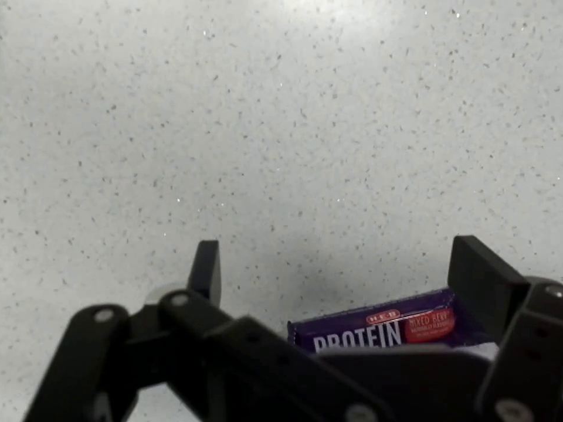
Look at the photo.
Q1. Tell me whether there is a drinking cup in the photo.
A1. No, there is no drinking cup in view.

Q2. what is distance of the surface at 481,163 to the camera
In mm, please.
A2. 283 millimetres

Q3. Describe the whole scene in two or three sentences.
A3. A purple-wrapped H-E-B protein bar lies on a pale, speckled surface near the bottom of the view. The black gripper's fingers sit on either side of it and partly cover it, while the rest of the surface is empty.

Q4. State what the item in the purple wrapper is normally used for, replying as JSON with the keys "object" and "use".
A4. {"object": "protein bar", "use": "eating as a snack that provides protein"}

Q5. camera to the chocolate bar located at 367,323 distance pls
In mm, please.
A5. 283 millimetres

